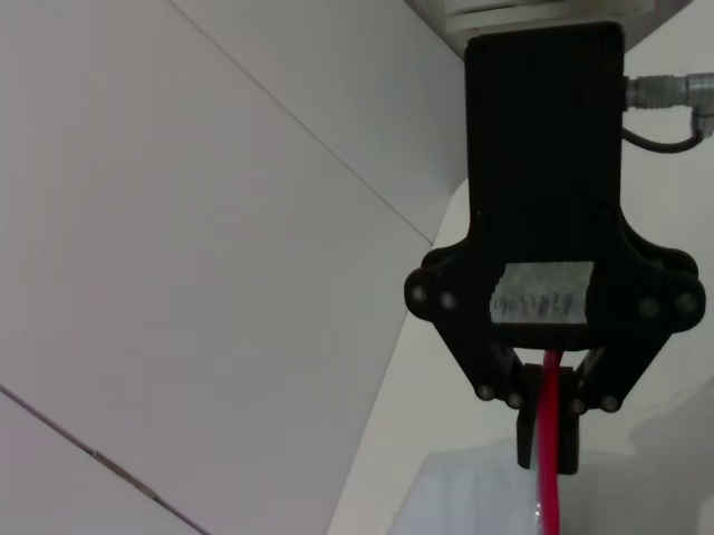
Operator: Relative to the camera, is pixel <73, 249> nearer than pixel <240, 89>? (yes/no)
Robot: Yes
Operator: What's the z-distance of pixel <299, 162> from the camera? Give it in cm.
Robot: Approximately 60.4 centimetres
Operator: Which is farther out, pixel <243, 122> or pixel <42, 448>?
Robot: Pixel <243, 122>
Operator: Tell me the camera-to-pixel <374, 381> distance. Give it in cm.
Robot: Approximately 53.8 centimetres
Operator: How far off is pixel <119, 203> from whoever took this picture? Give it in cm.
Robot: Approximately 45.5 centimetres
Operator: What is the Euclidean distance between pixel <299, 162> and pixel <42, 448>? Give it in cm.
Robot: Approximately 33.0 centimetres
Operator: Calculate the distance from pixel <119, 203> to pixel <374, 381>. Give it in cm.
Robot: Approximately 23.3 centimetres
